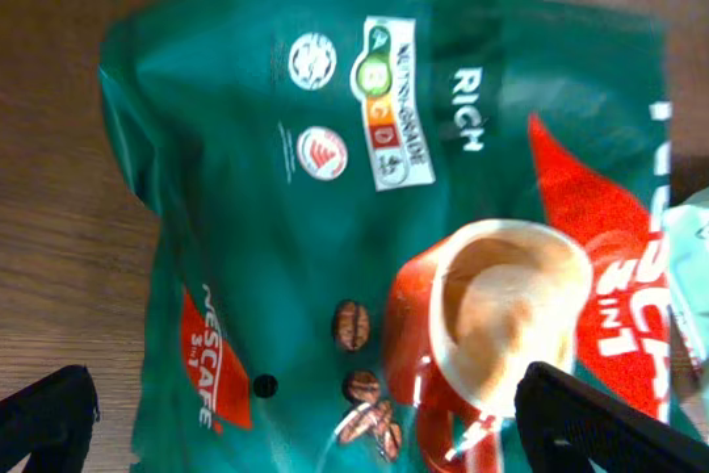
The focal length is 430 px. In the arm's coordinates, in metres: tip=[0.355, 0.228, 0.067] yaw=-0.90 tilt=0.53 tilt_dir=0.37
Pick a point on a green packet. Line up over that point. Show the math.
Green packet: pixel (393, 157)
Spot straight below the gripper: (305, 380)
Offset right in the image ~ 0.025 m
Offset up in the image ~ 0.057 m
Image right, in the arm's axes = (cos(yaw), sin(yaw)) = (cos(-0.90), sin(-0.90)) = (0.622, -0.783)
Image up, in the arm's axes = (-sin(yaw), cos(yaw)) = (0.783, 0.622)
Move = offset right * image right + offset up * image up = 0.025 * (0.622, -0.783) + 0.057 * (0.783, 0.622) = (0.060, 0.016) m
Target = tip + move = (0.355, 0.228) + (0.060, 0.016) = (0.415, 0.244) m
Distance to move = sqrt(0.060**2 + 0.016**2) = 0.062 m
Lined up already (within 0.02 m)? 0.062 >= 0.02, so no
